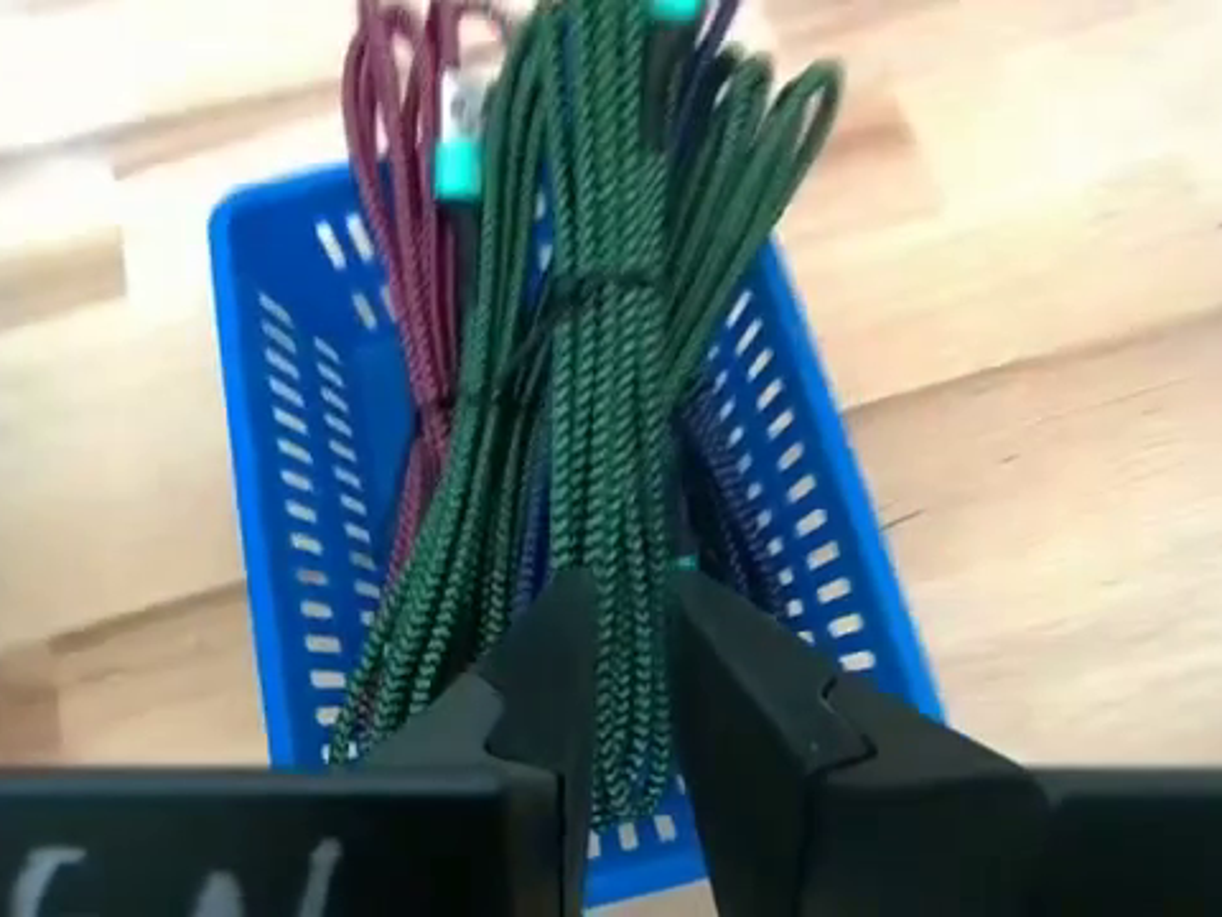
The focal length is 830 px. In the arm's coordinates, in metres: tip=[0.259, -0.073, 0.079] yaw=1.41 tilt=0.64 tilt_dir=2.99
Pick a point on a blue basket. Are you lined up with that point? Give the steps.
Blue basket: pixel (288, 510)
Going straight down, the gripper lands at: (604, 657)
Error right in the image ≈ -0.065 m
Error up in the image ≈ 0.026 m
Image right, in the arm's axes = (cos(yaw), sin(yaw)) = (cos(1.41), sin(1.41)) = (0.160, 0.987)
Image up, in the arm's axes = (-sin(yaw), cos(yaw)) = (-0.987, 0.160)
Move = error right × image right + error up × image up = -0.065 × (0.160, 0.987) + 0.026 × (-0.987, 0.160) = (-0.036, -0.060) m
Goal = tip + move = (0.259, -0.073) + (-0.036, -0.060) = (0.223, -0.133) m
Length of the move = √((-0.036)² + (-0.060)²) = 0.070 m
Lined up (within 0.02 m)? 0.070 ≥ 0.02, so no
